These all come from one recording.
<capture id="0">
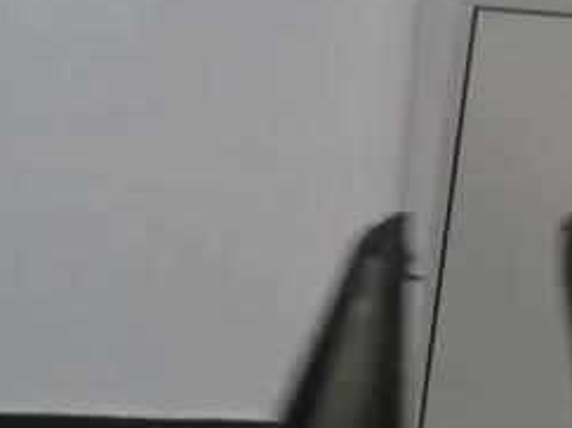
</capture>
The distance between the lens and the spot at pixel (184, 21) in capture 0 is 21.0 inches.
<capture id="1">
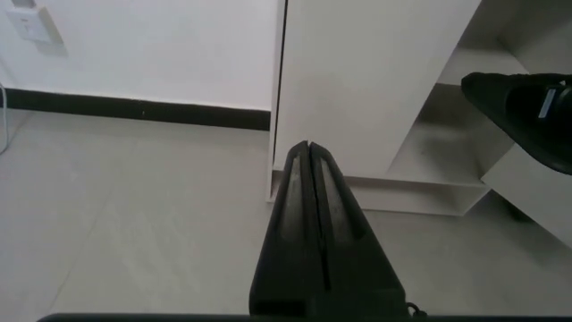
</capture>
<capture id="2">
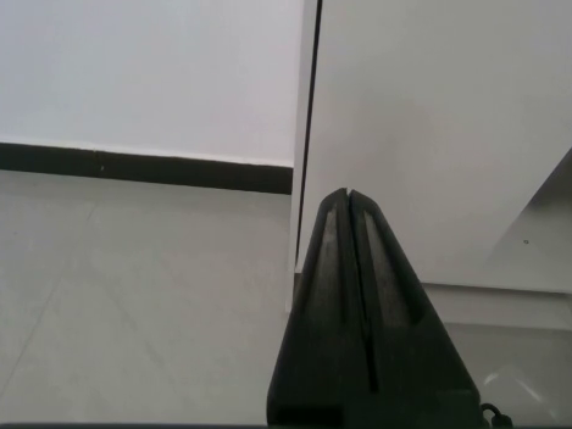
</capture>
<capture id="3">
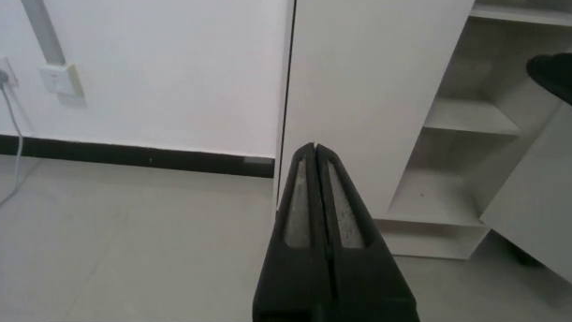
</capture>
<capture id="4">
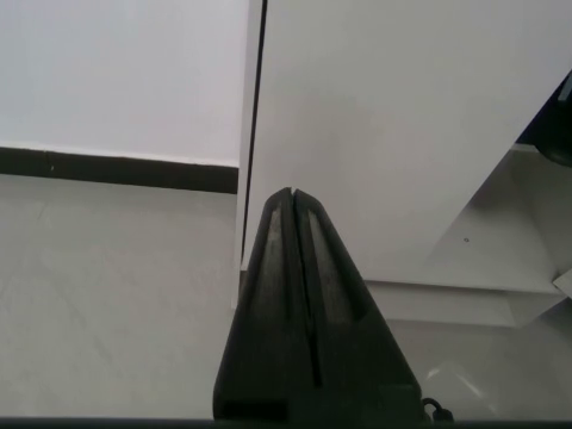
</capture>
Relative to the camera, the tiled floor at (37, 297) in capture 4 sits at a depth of 17.3 inches.
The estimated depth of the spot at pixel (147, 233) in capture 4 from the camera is 20.1 inches.
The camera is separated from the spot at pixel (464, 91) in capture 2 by 9.0 inches.
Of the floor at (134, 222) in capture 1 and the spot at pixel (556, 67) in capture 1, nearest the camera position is the spot at pixel (556, 67) in capture 1.
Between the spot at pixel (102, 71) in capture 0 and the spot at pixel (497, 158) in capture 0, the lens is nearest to the spot at pixel (497, 158) in capture 0.
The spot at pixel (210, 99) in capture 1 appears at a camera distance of 23.1 inches.
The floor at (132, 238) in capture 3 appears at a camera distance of 21.1 inches.
